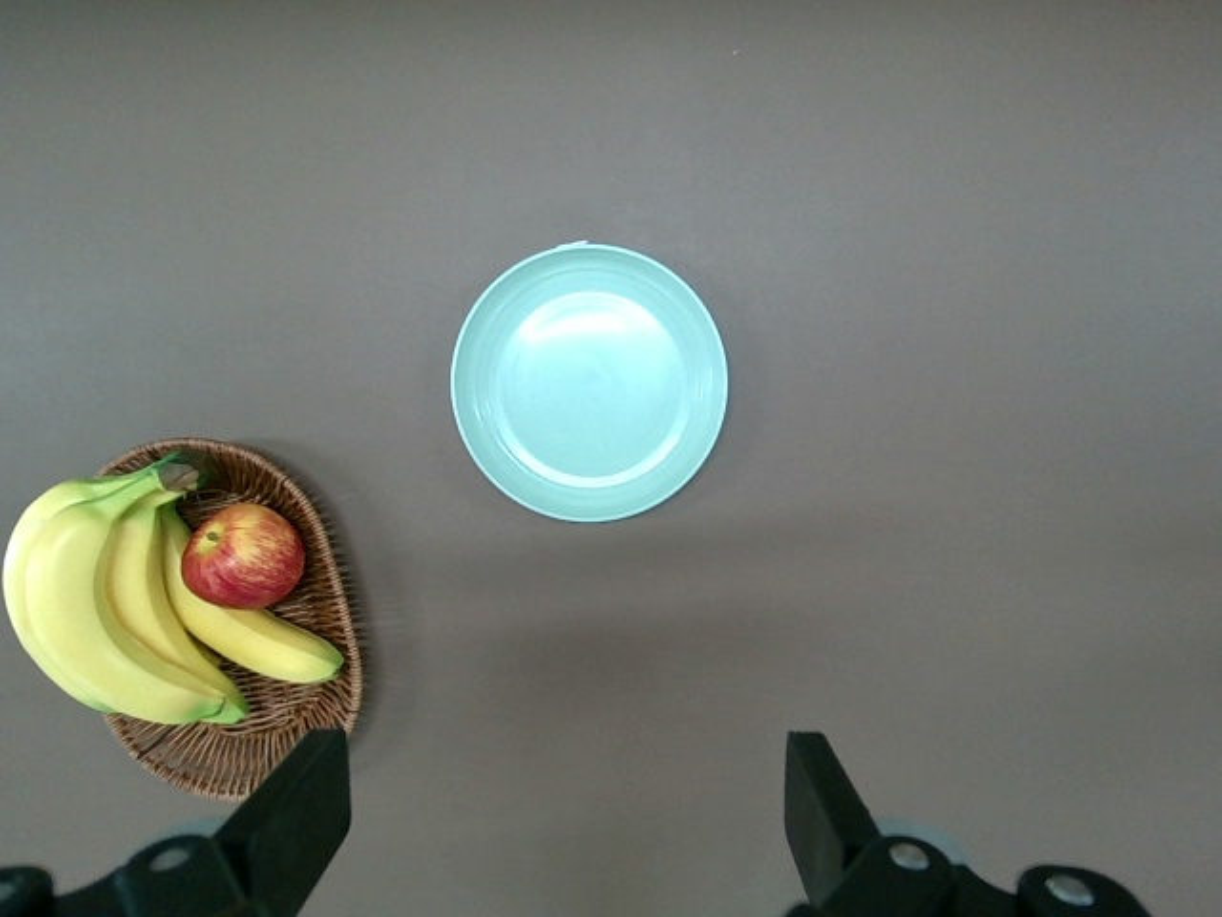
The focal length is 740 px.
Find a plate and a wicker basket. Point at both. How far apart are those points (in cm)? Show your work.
Plate: at (587, 371), depth ≈ 54.6 cm
Wicker basket: at (218, 763), depth ≈ 57.5 cm
Gap across the image ≈ 41.9 cm
Depth gap = 57.5 - 54.6 = 2.9 cm
Straight-line distance = √(gap across the image² + depth gap²) = √(41.9² + 2.9²) = 42.0 cm
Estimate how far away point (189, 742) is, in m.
0.576
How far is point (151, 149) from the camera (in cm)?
54.1
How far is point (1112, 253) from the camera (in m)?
0.533
